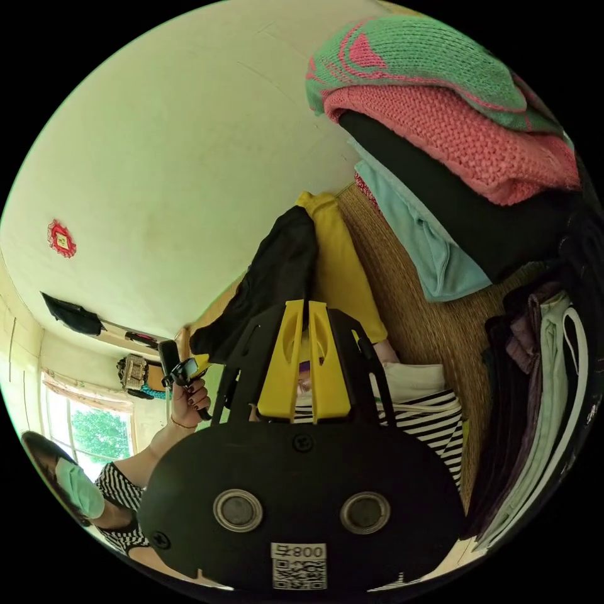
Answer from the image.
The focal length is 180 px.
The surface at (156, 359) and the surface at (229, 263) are three hundred twenty-four centimetres apart.
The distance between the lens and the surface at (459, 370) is twenty-three centimetres.
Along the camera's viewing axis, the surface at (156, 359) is two hundred sixty centimetres out.
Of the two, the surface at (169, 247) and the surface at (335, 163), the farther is the surface at (169, 247).
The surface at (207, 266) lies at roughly eighty-seven centimetres from the camera.
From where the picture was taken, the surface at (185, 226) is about sixty-three centimetres away.
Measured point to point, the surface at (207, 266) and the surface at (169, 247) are twenty-four centimetres apart.
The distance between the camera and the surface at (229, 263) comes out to eighty-nine centimetres.
